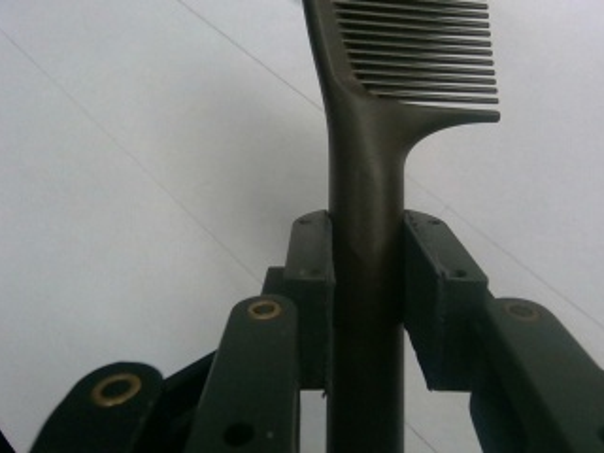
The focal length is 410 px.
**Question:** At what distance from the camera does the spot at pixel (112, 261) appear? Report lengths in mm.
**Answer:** approx. 193 millimetres

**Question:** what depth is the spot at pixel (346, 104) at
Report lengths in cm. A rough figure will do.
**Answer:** approx. 9 centimetres

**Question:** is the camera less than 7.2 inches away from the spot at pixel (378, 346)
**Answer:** yep

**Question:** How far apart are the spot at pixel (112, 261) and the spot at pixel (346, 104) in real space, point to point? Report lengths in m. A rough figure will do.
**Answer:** approx. 0.15 metres

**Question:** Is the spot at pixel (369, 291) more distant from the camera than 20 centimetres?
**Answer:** nope

